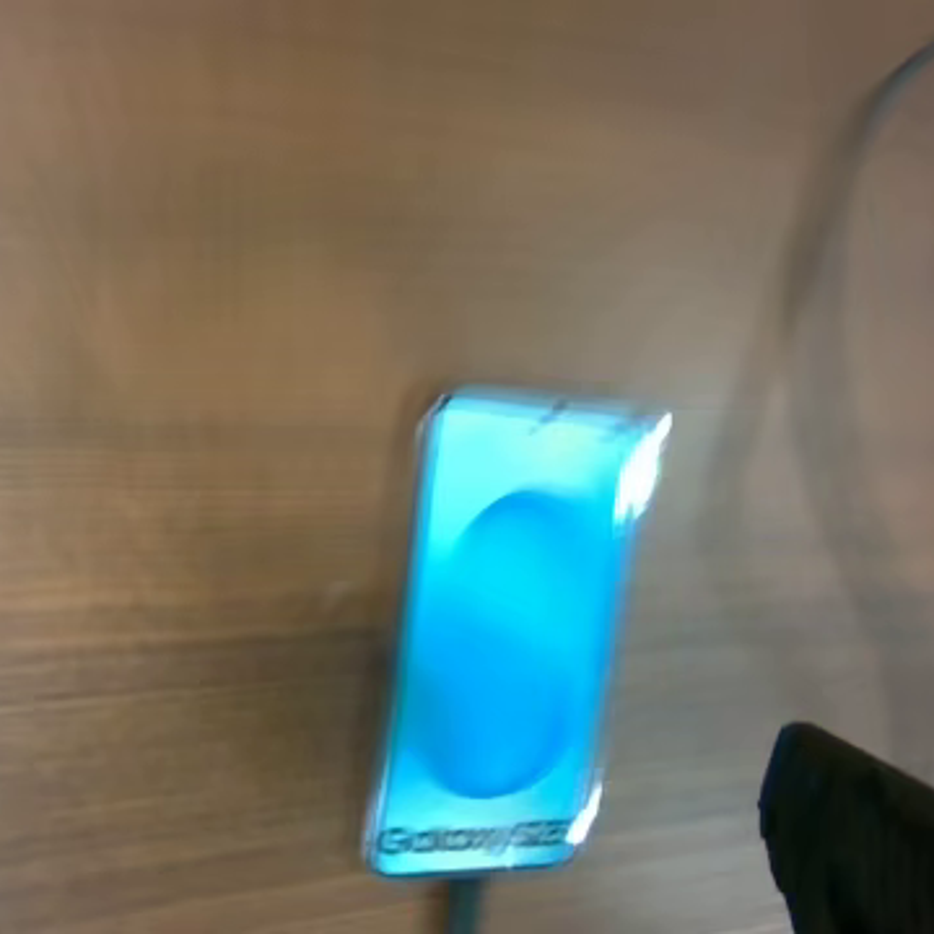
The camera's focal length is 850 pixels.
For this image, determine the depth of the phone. Seen from the camera, the phone lies at a depth of 247 mm.
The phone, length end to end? A ruler laid along the phone would read about 149 mm.
